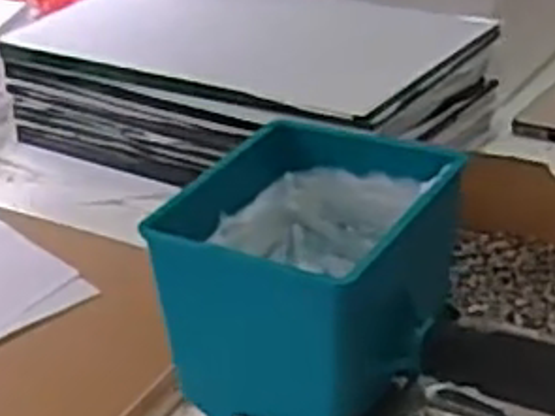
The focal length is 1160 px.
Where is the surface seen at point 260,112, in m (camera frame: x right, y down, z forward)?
(-0.012, -0.066, 0.798)

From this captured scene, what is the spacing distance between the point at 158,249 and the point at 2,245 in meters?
0.344

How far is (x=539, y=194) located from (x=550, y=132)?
18.8 cm

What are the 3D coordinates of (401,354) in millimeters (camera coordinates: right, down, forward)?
(47, 56, 450)

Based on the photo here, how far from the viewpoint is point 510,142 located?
0.890 meters

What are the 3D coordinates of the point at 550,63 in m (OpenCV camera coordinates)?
(0.255, -0.136, 1.109)

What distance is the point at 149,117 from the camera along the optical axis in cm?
90.7

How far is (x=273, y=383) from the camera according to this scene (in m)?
0.441

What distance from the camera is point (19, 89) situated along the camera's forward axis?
39.21 inches

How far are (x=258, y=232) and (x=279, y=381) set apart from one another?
0.285ft

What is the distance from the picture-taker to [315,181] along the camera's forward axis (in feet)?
1.697

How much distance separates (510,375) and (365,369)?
2.13 inches

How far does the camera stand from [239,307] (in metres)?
0.436

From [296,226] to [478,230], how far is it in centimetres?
23.0

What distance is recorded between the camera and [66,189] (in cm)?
91.9

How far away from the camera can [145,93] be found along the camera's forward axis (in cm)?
89.4

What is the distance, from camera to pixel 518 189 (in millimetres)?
720
